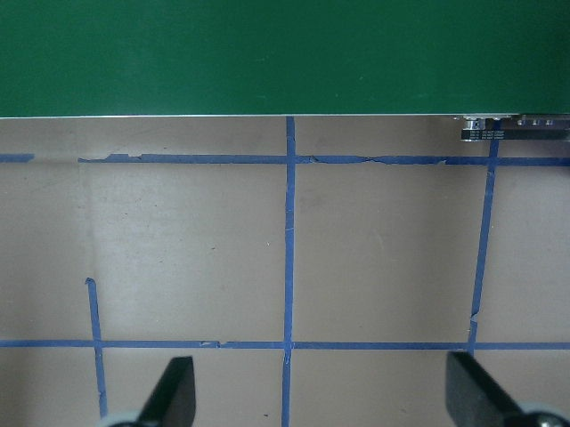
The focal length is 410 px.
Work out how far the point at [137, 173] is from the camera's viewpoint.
The point at [137, 173] has a depth from the camera of 48.8 centimetres.

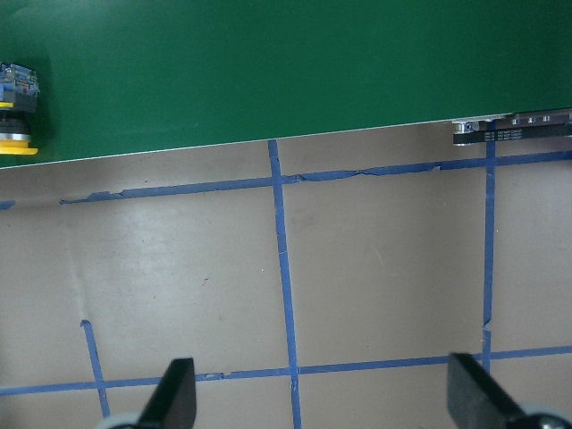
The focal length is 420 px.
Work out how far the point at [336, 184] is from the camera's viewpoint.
The point at [336, 184] has a depth from the camera of 46.6 centimetres.

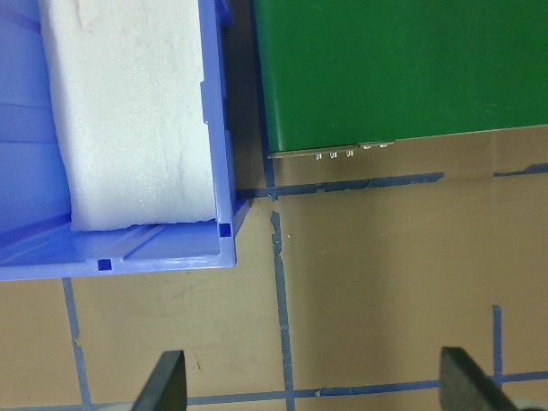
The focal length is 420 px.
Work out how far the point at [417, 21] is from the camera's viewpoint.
The point at [417, 21] has a depth from the camera of 35.1 centimetres.

